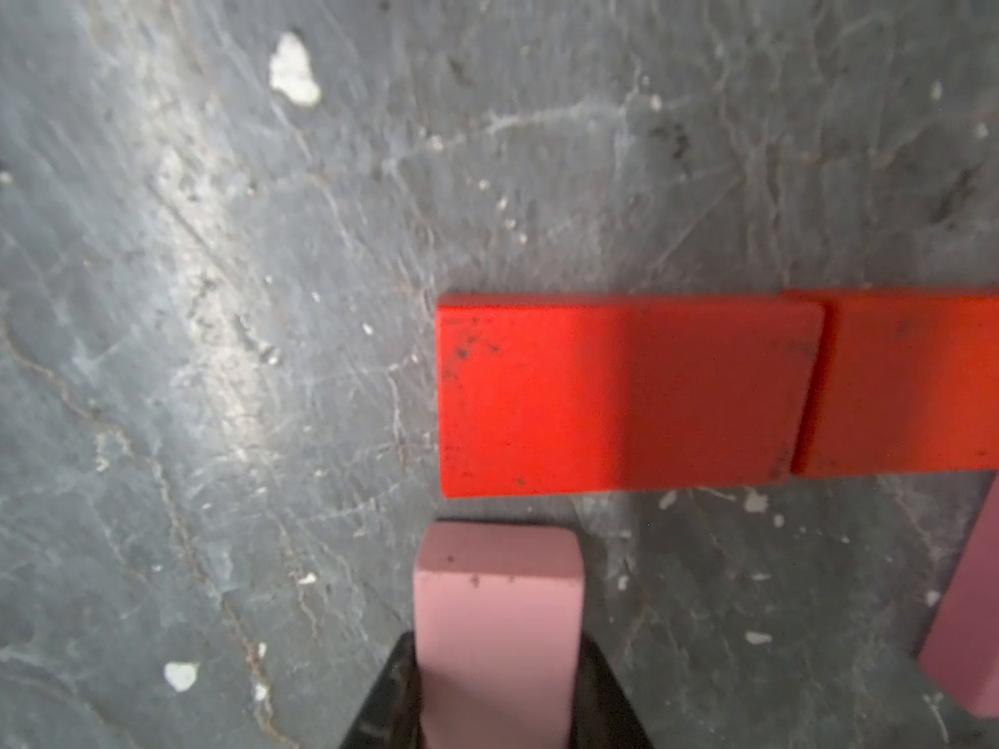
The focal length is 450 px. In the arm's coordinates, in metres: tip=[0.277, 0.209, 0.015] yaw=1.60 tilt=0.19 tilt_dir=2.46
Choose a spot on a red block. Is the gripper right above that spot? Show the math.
Red block: at (627, 391)
Going straight down, the gripper lands at: (502, 654)
Error right in the picture ≈ 0.019 m
Error up in the picture ≈ 0.056 m
Picture right, in the arm's axes = (cos(yaw), sin(yaw)) = (cos(1.60), sin(1.60)) = (-0.029, 1.000)
Picture up, in the arm's axes = (-sin(yaw), cos(yaw)) = (-1.000, -0.029)
Move = error right × picture right + error up × picture up = 0.019 × (-0.029, 1.000) + 0.056 × (-1.000, -0.029) = (-0.057, 0.017) m
Target = tip + move = (0.277, 0.209) + (-0.057, 0.017) = (0.220, 0.226) m
Length of the move = √((-0.057)² + 0.017²) = 0.059 m
Lined up (within 0.02 m)? 0.059 ≥ 0.02, so no
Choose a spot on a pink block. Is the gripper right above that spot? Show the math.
Pink block: at (498, 583)
Going straight down, the gripper lands at: (502, 654)
Error right in the picture ≈ -0.002 m
Error up in the picture ≈ 0.025 m
Picture right, in the arm's axes = (cos(yaw), sin(yaw)) = (cos(1.60), sin(1.60)) = (-0.029, 1.000)
Picture up, in the arm's axes = (-sin(yaw), cos(yaw)) = (-1.000, -0.029)
Move = error right × picture right + error up × picture up = -0.002 × (-0.029, 1.000) + 0.025 × (-1.000, -0.029) = (-0.025, -0.003) m
Target = tip + move = (0.277, 0.209) + (-0.025, -0.003) = (0.252, 0.206) m
Length of the move = √((-0.025)² + (-0.003)²) = 0.025 m
Lined up (within 0.02 m)? 0.025 ≥ 0.02, so no
